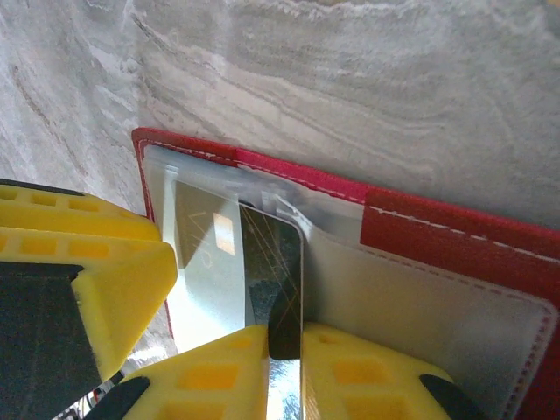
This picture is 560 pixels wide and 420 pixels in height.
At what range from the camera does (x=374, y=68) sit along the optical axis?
0.062m

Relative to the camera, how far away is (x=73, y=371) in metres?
0.090

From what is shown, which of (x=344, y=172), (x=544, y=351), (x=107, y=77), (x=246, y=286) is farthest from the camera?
(x=107, y=77)

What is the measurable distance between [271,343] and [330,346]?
24 mm

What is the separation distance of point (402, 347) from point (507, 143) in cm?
4.4

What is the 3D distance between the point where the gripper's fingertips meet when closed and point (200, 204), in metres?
0.045

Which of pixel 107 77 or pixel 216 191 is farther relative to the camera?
pixel 107 77

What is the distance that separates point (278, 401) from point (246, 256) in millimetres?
50

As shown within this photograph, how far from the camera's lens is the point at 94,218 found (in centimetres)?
11.9

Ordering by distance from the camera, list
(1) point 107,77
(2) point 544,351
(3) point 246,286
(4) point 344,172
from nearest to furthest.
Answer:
1. (2) point 544,351
2. (4) point 344,172
3. (3) point 246,286
4. (1) point 107,77

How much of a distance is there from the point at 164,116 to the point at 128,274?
55 millimetres

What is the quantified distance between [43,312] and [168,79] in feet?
0.245

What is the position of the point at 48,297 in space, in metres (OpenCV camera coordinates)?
(-0.056, 0.021, 0.081)

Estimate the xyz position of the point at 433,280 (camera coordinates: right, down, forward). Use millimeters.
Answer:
(28, 13, 62)

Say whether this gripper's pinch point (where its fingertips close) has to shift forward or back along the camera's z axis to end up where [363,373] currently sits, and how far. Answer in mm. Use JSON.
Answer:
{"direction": "back", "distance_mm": 23}

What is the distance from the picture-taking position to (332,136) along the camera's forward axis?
0.073 metres

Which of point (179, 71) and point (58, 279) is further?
point (179, 71)

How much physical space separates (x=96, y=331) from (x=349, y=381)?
6.7 centimetres

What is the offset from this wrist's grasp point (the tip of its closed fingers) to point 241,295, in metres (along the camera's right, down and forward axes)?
(-0.013, -0.011, 0.006)

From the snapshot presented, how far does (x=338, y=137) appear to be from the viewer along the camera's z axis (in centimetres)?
7.2

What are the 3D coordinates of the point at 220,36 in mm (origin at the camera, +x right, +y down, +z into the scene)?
(-15, -44, 86)

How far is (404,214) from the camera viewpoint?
0.207 feet

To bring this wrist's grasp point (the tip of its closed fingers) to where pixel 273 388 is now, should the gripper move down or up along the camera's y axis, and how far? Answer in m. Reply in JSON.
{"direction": "down", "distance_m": 0.019}

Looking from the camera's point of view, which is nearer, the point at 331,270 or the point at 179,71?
the point at 331,270

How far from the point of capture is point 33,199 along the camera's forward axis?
11.7 centimetres

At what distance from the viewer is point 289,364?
9.3 cm

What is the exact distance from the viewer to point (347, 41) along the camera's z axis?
0.208 ft
